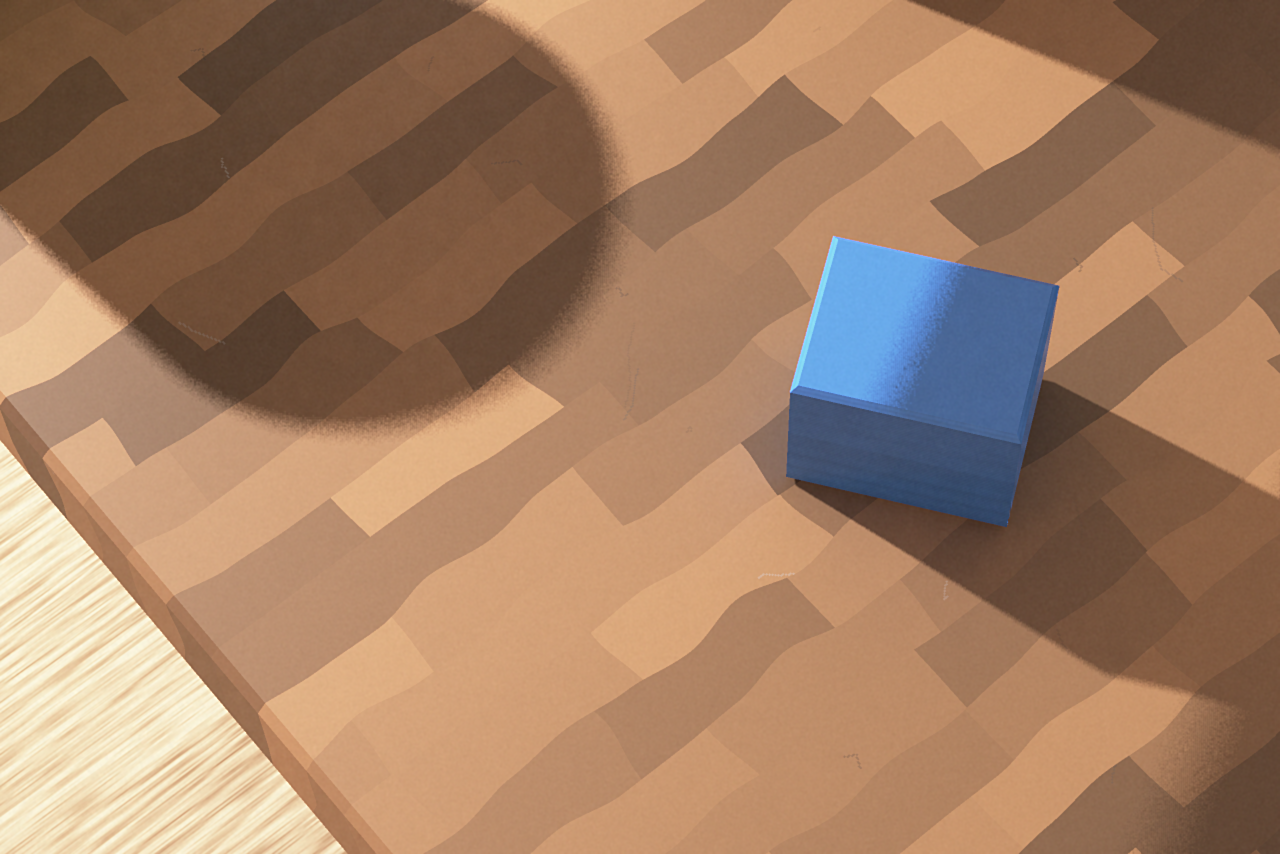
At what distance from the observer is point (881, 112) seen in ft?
2.34

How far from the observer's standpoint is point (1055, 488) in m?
0.67

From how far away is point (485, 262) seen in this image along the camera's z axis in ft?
2.29

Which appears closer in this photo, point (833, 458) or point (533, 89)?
point (833, 458)

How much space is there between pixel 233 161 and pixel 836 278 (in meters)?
0.14

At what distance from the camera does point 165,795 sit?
1312 mm

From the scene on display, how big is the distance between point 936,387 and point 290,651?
132 millimetres

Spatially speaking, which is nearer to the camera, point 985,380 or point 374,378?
point 985,380

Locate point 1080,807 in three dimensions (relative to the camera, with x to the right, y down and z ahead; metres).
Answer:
(0.081, 0.070, 0.643)

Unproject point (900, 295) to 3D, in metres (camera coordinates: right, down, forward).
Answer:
(0.049, -0.024, 0.651)

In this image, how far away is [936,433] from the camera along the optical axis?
64.3 cm

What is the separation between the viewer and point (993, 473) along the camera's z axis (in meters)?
0.65

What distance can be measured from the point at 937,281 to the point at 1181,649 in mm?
83

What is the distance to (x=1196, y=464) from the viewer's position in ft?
2.22

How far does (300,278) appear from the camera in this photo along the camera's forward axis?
27.47 inches

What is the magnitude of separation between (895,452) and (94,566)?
0.75 metres

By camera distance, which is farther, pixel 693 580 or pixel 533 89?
pixel 533 89
